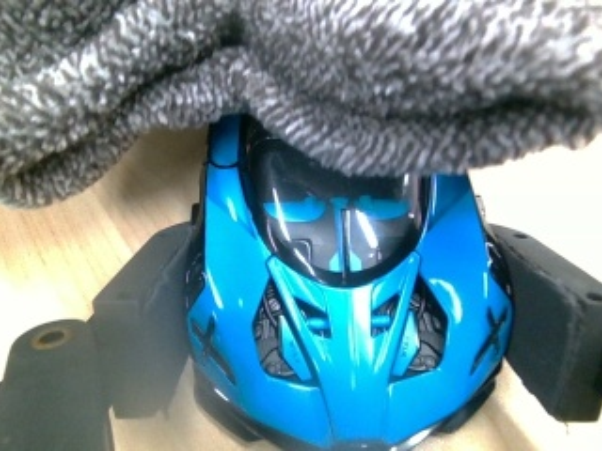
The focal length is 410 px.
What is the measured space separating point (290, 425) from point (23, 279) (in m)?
0.088

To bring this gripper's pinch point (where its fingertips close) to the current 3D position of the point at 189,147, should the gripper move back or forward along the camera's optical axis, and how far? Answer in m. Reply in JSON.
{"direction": "forward", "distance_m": 0.020}

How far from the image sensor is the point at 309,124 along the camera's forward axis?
3.07 inches

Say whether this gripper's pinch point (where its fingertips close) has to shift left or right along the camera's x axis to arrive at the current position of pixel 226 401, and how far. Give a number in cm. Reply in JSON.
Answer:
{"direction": "left", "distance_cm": 2.1}

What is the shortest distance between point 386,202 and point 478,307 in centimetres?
2.4

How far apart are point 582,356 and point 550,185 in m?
0.075

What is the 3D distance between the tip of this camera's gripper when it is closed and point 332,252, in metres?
0.039

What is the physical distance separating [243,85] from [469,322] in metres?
0.060

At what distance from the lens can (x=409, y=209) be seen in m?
0.076

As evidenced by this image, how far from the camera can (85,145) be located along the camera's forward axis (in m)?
0.081

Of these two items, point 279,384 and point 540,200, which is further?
point 540,200

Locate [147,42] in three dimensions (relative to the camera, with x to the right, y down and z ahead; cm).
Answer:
(-2.7, -3.3, 7.2)

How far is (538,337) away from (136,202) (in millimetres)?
107

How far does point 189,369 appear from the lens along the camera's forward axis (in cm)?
8.3

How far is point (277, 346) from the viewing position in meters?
0.068

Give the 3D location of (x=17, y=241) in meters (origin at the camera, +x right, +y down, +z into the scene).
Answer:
(-0.081, 0.005, 0.116)

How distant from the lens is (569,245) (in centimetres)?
11.3

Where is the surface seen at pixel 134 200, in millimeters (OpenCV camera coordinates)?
(-50, -8, 122)

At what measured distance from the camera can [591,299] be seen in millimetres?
65

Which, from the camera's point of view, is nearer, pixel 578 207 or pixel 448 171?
pixel 448 171

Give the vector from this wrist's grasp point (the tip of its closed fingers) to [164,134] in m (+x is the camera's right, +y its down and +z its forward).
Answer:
(-0.054, -0.037, 0.023)

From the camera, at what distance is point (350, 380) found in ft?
0.215

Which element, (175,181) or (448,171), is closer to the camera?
(448,171)

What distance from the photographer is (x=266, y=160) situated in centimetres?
8.0

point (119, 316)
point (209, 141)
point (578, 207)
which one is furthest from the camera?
point (578, 207)

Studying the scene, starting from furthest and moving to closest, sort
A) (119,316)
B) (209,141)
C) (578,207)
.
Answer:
(578,207), (209,141), (119,316)
